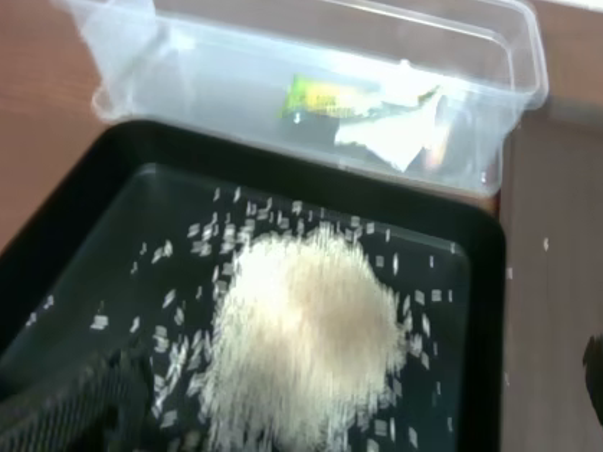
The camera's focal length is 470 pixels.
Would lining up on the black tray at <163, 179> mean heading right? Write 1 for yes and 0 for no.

0

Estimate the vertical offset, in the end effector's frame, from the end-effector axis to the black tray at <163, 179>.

down 0.066 metres

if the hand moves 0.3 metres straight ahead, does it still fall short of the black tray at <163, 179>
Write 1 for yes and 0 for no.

0

